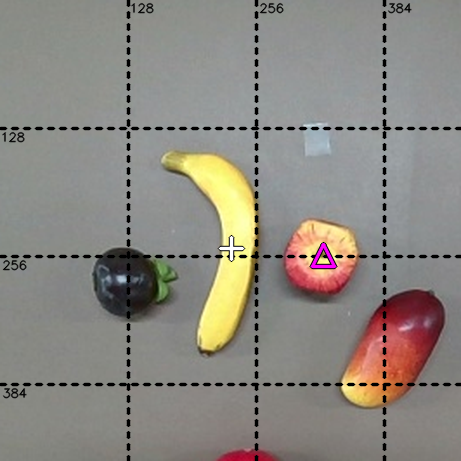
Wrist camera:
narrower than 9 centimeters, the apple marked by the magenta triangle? Yes
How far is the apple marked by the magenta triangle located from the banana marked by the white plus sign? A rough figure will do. Approximately 9 centimeters
